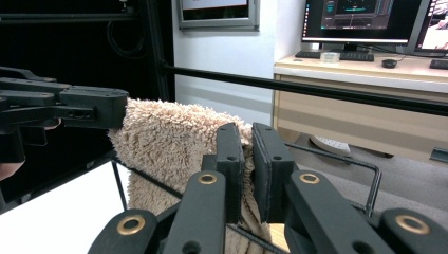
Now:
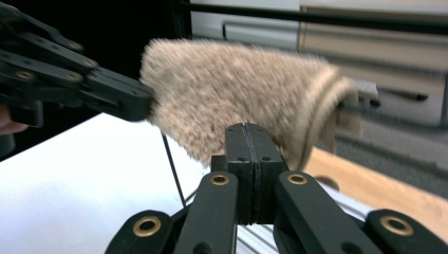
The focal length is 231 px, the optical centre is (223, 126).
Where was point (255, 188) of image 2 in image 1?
on the gripper
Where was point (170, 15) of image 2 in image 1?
[155, 77]
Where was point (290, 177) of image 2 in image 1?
on the gripper
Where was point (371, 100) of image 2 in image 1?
[344, 155]
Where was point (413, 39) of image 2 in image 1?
[373, 106]
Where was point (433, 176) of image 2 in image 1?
hidden
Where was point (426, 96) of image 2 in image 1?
[392, 155]
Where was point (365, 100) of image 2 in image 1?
[339, 155]
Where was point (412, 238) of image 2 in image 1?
on the gripper
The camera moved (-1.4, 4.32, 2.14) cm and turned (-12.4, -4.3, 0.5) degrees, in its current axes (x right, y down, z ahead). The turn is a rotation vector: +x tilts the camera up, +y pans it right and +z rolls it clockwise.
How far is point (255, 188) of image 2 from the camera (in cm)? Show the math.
Match in image 1: it moves with the camera, so can't triangulate
Estimated depth ≈ 8.0 cm
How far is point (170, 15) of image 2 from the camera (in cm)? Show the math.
Match in image 1: (155, 77)
Lens distortion: small
Without the rotation = (155, 77) rotated by (12.4, 4.3, -0.5) degrees = (169, 23)
Shift in y = 23 - 15 = 8 px, too small to triangulate
Estimated depth ≈ 141.9 cm
